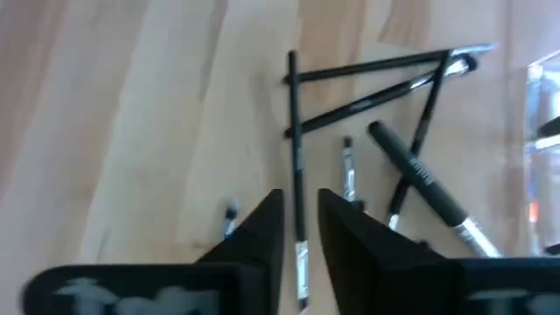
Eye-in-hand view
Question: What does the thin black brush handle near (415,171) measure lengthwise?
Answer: 71 mm

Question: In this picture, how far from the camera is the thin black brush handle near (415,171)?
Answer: 149 mm

